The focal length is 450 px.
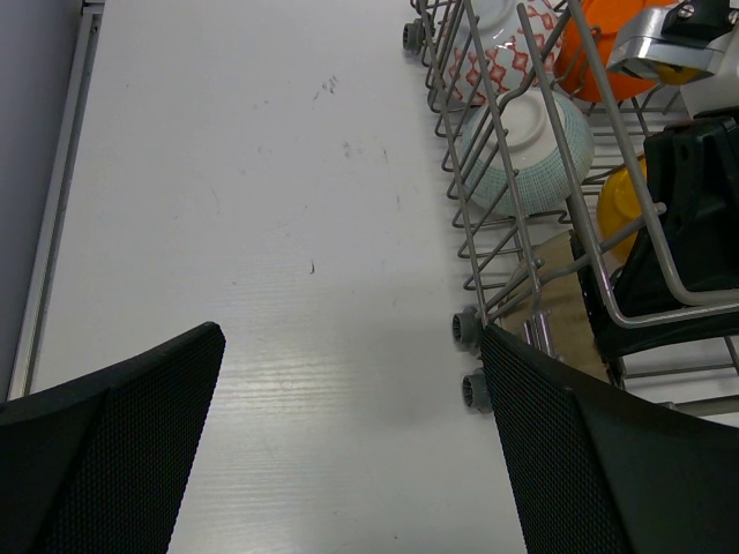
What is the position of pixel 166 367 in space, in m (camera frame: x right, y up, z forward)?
(-0.049, -0.021, 0.109)

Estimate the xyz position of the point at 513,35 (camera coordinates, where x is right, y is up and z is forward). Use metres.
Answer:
(0.122, 0.205, 0.375)

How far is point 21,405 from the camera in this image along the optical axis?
0.259 ft

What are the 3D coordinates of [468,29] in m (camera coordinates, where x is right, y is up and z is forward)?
(0.086, 0.215, 0.384)

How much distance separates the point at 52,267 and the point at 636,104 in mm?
587

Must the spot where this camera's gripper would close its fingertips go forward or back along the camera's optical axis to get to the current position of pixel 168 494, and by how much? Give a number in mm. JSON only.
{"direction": "back", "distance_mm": 38}

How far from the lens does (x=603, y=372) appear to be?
0.832ft

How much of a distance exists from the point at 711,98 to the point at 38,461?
11.28 inches

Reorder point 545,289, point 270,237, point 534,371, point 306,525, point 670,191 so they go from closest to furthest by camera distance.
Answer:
point 534,371 → point 670,191 → point 545,289 → point 306,525 → point 270,237

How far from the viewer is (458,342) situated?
1.250 ft

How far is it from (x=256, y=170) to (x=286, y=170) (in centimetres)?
2.9

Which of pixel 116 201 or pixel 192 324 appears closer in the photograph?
pixel 192 324

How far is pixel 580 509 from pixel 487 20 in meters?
0.398

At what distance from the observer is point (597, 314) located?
10.18 inches

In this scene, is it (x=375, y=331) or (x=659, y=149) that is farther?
(x=375, y=331)

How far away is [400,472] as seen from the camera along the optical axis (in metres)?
0.352

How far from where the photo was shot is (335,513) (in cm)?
33.8

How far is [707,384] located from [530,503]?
0.396m

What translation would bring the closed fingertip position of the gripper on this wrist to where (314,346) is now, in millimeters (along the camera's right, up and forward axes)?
(-39, -39, 233)

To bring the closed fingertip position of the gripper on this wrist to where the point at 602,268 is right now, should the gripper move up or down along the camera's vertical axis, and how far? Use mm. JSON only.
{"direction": "up", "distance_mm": 23}

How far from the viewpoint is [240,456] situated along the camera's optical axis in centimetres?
34.7

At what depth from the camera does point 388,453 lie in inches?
14.03

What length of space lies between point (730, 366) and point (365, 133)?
0.407m

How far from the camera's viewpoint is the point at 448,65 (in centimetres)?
41.3

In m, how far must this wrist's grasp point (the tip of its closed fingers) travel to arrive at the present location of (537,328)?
0.149

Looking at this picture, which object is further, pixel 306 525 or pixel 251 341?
pixel 251 341

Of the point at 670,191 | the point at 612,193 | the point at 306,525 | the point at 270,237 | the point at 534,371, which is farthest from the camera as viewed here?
the point at 270,237
